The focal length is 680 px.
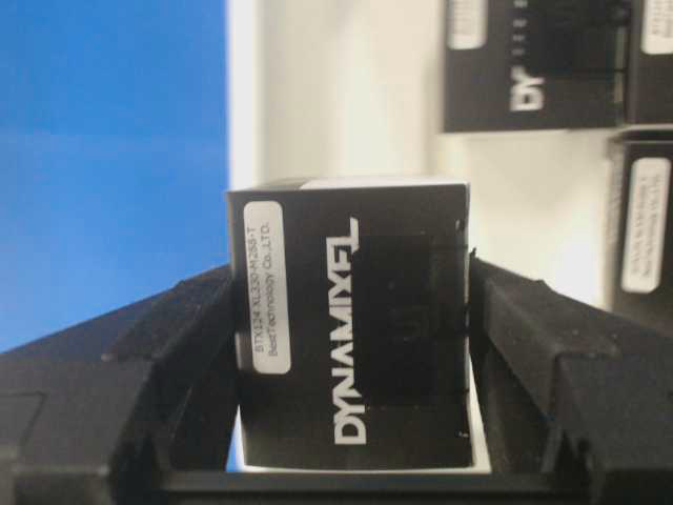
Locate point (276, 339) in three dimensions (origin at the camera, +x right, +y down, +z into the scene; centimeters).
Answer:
(-1.1, 1.5, 13.1)

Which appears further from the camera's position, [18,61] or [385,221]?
[18,61]

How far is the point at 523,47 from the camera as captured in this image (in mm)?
177

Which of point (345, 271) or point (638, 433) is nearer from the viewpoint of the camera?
point (638, 433)

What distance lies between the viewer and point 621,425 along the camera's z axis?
77 millimetres

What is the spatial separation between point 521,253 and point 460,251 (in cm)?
12.4

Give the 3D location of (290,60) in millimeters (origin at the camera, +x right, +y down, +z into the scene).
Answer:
(-15, -70, 238)

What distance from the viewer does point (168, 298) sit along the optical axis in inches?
4.75

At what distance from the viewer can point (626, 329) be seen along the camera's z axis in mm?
103

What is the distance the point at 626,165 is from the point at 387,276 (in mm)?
92

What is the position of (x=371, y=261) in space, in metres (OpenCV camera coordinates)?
(0.007, 0.000, 0.124)

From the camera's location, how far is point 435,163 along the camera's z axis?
241mm

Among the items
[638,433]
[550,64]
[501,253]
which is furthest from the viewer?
[501,253]

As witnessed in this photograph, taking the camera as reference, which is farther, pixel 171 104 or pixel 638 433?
pixel 171 104

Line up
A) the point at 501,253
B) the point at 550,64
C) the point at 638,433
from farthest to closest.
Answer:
the point at 501,253, the point at 550,64, the point at 638,433

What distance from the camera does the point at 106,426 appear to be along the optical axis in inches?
3.21

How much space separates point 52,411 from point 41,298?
0.238 meters

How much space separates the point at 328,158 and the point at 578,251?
0.304 feet

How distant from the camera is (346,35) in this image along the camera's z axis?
24.0cm

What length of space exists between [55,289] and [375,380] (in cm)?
21.2

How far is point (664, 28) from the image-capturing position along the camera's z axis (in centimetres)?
17.1

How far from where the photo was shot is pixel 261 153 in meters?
0.225

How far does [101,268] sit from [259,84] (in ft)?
0.381
